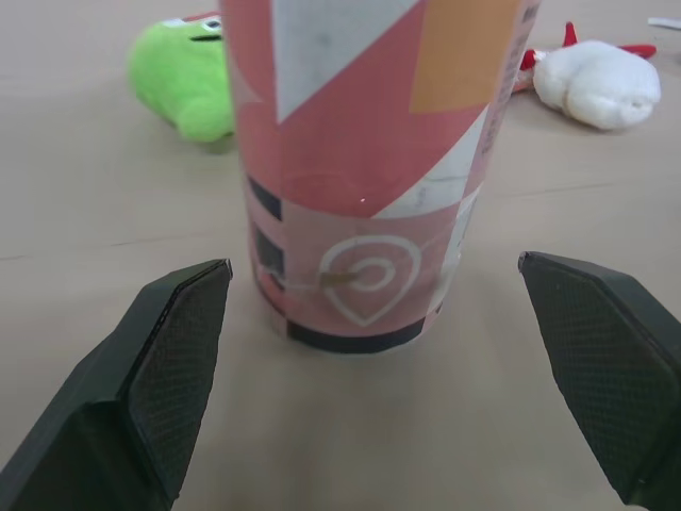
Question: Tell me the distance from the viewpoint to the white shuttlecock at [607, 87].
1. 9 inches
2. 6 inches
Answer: 1. 9 inches

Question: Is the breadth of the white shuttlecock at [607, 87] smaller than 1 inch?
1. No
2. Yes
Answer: 1. No

